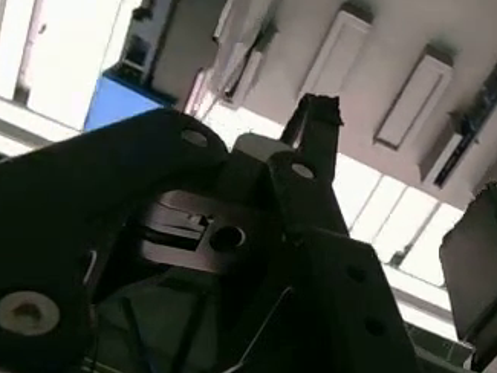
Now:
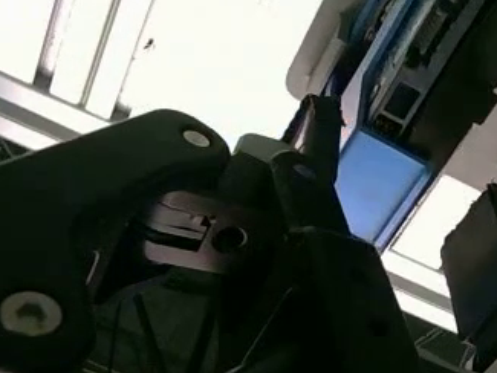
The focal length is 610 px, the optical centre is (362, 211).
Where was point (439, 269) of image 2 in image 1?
hidden
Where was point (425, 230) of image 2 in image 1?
hidden
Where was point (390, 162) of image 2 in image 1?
[136, 102]
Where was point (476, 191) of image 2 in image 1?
[356, 162]
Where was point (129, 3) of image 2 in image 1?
out of view
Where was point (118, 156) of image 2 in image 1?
on the gripper
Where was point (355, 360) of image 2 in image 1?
on the gripper
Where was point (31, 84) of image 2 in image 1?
out of view
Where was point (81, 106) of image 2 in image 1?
out of view
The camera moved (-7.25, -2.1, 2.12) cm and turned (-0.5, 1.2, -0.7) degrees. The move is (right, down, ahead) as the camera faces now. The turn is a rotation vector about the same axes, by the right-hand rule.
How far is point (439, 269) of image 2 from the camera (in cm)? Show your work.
In image 1: hidden, so can't triangulate
Estimated depth ≈ 36.1 cm
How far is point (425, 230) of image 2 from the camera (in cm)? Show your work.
In image 1: hidden, so can't triangulate
Estimated depth ≈ 34.7 cm
